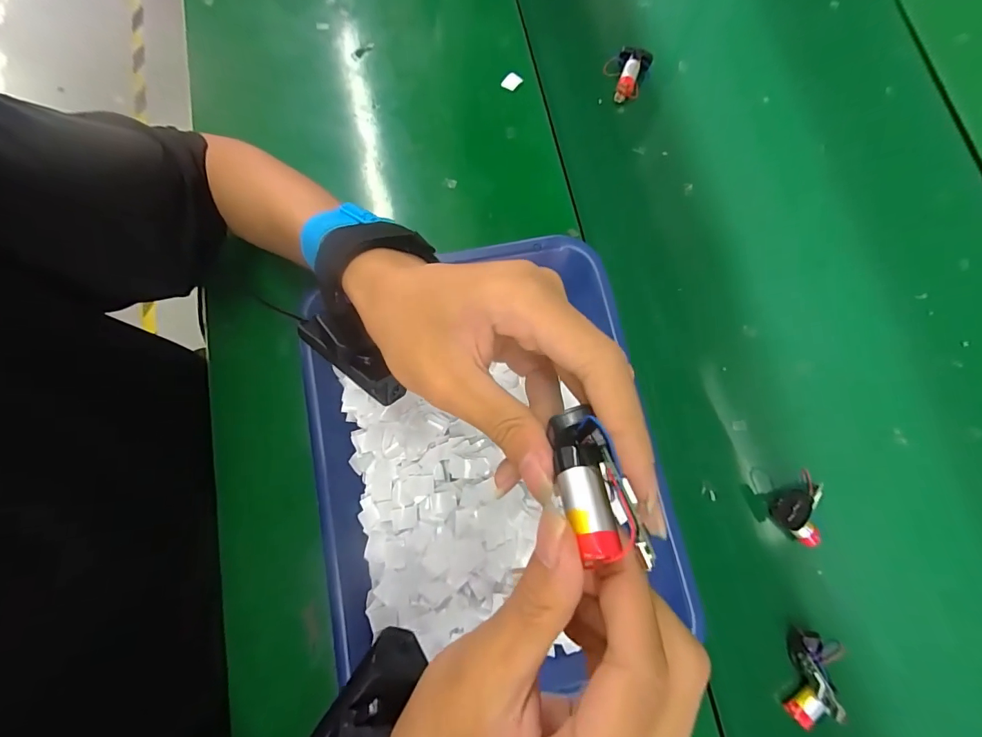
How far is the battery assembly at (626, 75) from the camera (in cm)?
42.8
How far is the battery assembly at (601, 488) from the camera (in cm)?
13.4
